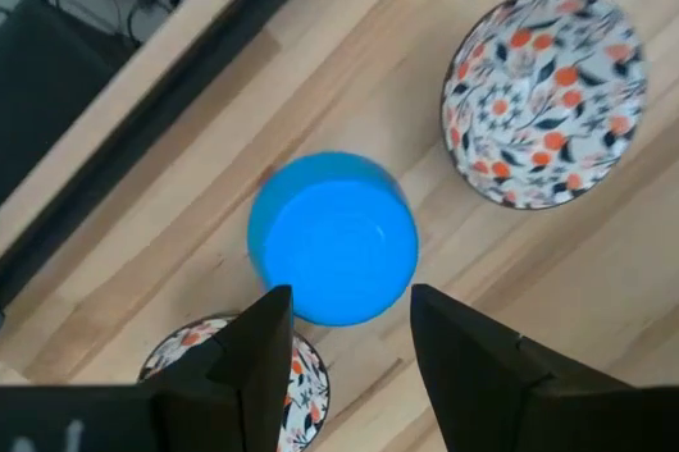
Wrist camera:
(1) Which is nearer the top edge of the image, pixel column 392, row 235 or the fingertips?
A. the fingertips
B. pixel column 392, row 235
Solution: B.
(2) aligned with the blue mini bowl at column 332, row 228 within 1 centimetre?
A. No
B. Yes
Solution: A.
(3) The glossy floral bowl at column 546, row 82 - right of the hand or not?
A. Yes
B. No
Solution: A.
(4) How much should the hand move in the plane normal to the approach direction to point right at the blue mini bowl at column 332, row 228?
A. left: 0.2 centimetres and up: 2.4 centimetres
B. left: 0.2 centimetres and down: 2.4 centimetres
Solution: B.
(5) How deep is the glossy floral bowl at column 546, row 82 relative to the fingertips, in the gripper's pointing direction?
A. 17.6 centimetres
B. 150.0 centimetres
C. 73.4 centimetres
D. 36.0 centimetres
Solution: A.
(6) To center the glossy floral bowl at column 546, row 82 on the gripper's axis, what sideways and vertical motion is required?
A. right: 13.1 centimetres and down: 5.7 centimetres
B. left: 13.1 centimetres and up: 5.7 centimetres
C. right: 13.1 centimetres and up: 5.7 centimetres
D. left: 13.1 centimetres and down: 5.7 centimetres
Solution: C.
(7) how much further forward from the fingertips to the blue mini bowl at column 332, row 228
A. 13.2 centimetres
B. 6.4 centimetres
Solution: A.
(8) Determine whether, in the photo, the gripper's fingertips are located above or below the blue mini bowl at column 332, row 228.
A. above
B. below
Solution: B.
